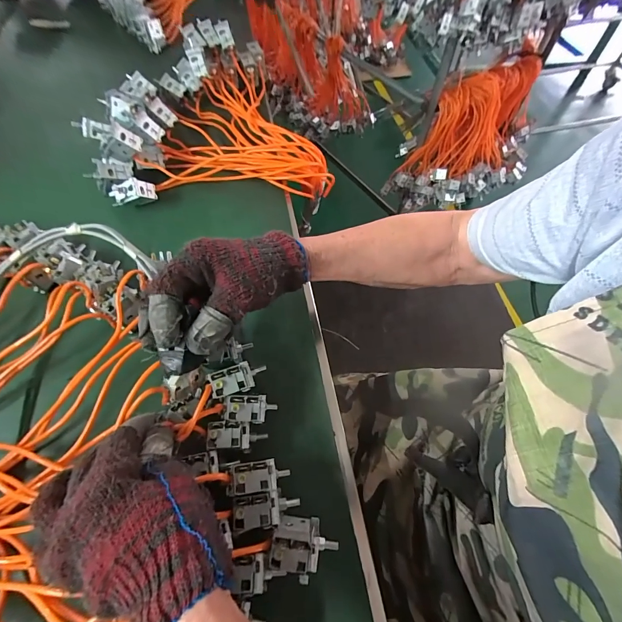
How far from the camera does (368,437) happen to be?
0.42 m

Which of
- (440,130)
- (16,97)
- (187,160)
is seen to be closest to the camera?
(187,160)

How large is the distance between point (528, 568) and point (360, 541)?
156 mm

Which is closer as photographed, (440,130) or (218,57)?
(218,57)

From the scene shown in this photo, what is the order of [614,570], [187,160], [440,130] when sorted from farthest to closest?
[440,130] > [187,160] > [614,570]

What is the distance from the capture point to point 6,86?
0.69 meters

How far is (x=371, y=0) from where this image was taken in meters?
0.85

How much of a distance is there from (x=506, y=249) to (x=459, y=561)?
28.4 cm

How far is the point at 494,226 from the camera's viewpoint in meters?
0.30

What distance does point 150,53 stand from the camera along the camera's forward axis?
0.73 m

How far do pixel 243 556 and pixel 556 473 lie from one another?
22.5cm

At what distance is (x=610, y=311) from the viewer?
168 mm

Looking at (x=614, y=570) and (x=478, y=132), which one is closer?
(x=614, y=570)

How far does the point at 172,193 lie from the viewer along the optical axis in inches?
20.90

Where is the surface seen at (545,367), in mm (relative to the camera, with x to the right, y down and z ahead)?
(134, 32, 192)

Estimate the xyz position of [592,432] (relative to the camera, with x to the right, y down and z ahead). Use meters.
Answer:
(0.142, 0.062, 0.169)

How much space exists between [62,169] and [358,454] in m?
0.66

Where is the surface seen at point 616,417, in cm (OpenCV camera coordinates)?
(14.8, 5.2, 16.2)

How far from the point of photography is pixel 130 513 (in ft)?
0.68

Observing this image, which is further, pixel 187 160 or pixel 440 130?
pixel 440 130

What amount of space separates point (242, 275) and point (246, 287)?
0.037 feet

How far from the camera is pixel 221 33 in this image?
0.57 metres

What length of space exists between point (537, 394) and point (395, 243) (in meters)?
0.20
